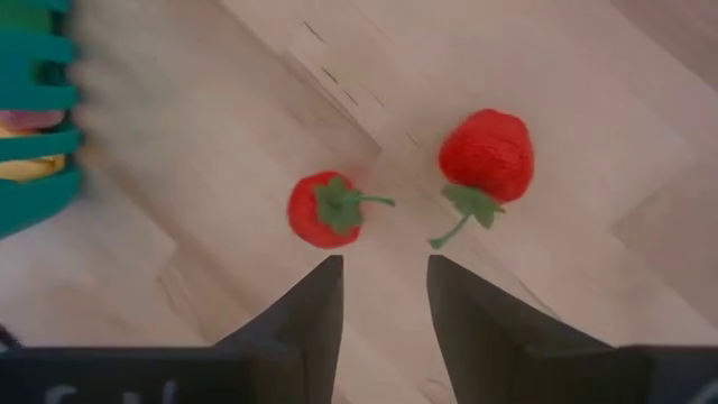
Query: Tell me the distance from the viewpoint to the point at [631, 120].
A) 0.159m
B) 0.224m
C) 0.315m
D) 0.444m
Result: A
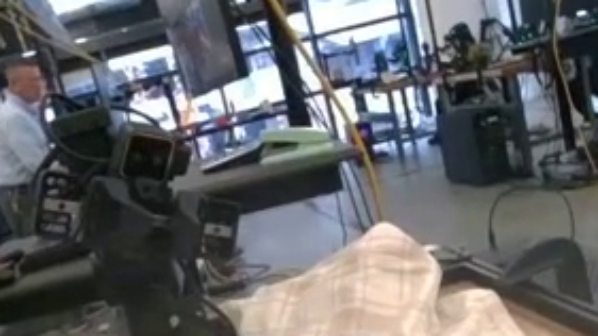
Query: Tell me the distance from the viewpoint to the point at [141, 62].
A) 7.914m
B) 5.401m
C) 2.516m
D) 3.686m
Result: B
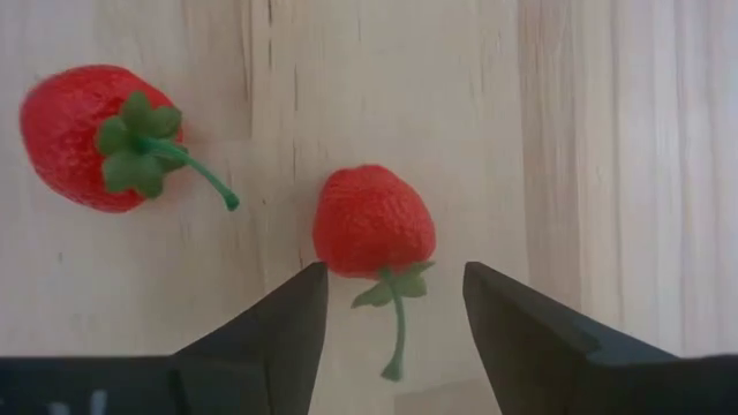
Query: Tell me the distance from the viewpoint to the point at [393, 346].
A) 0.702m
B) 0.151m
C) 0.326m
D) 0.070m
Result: B
